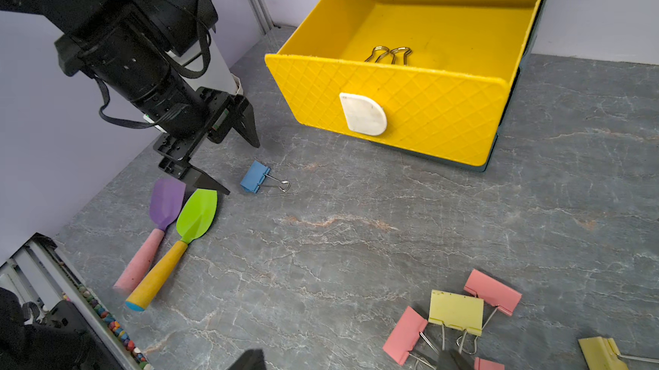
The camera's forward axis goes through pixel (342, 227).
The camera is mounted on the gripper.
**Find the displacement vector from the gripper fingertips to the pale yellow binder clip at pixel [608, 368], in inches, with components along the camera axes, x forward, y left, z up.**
(5.1, -9.0, -2.8)

